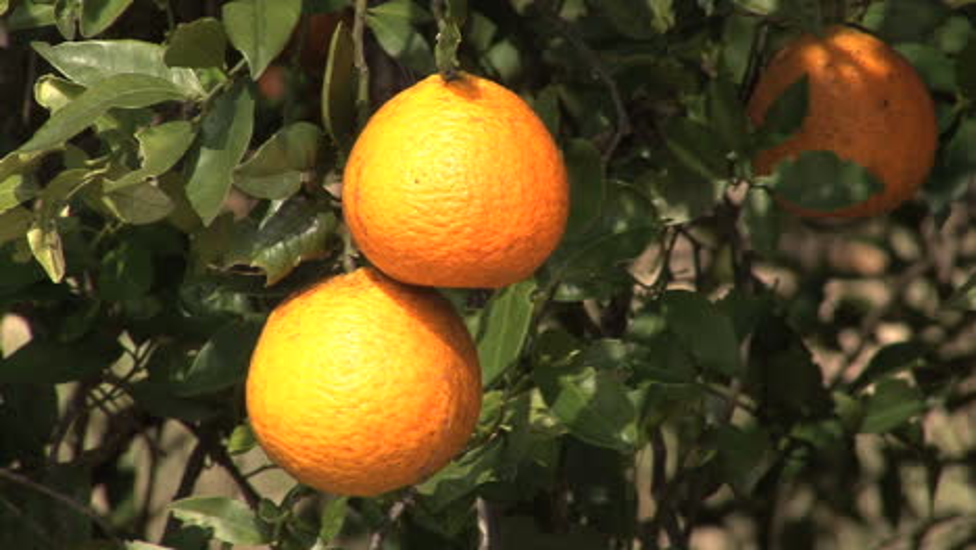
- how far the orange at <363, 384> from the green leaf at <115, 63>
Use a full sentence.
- Between the orange at <363, 384> and the green leaf at <115, 63>, the distance is 15.6 cm.
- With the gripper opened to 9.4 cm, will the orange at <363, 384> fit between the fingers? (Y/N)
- Y
